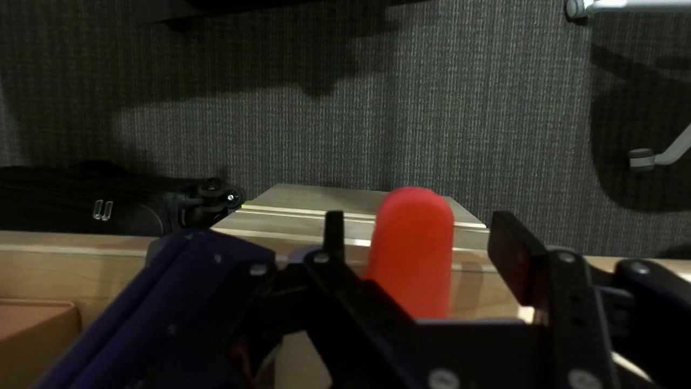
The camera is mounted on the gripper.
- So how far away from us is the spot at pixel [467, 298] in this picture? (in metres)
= 0.189
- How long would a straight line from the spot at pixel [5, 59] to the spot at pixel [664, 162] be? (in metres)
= 1.512
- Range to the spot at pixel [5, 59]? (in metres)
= 0.929
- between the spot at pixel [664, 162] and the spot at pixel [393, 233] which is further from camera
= spot at pixel [664, 162]
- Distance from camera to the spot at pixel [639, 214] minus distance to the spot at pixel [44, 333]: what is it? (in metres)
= 0.772
